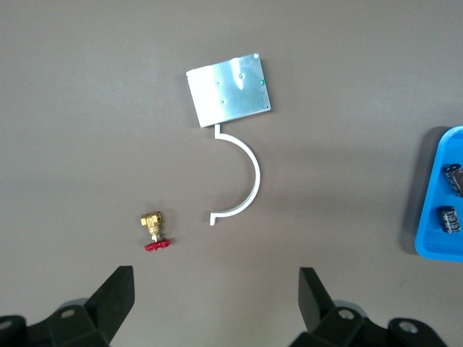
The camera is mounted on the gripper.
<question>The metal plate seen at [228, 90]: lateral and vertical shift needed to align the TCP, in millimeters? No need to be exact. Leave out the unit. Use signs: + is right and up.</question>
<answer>+1, +185</answer>
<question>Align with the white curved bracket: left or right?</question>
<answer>right</answer>
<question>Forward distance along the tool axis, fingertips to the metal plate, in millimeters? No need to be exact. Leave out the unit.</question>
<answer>347</answer>
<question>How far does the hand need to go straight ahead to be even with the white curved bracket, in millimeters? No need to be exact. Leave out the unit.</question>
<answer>385</answer>
